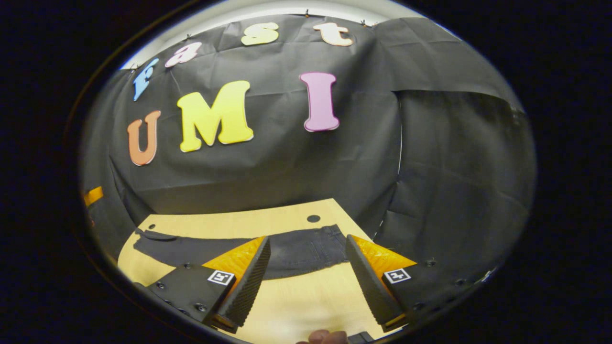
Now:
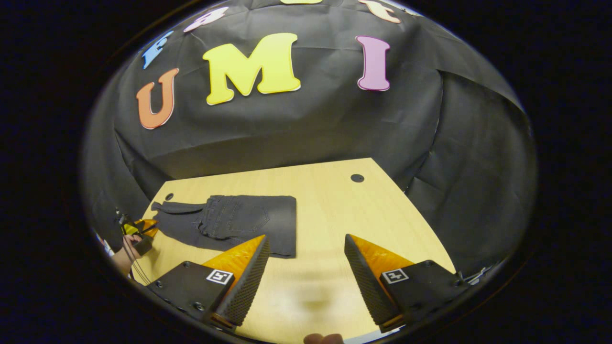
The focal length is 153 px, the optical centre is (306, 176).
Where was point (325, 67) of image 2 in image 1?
[274, 115]
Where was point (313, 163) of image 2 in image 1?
[275, 206]
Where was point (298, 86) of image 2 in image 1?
[251, 135]
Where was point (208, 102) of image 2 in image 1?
[182, 149]
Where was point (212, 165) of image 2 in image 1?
[187, 205]
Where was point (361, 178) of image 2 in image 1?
[317, 219]
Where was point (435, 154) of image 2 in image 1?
[403, 183]
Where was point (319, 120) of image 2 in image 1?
[273, 166]
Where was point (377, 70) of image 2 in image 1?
[324, 108]
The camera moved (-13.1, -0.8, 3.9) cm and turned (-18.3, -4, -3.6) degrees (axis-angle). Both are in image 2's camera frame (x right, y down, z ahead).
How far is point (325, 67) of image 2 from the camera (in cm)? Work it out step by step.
In image 1: (274, 115)
Lens distortion: too large to triangulate
Estimated depth ≈ 39.3 cm
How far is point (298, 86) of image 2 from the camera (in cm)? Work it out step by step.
In image 1: (251, 135)
Lens distortion: too large to triangulate
Estimated depth ≈ 43.2 cm
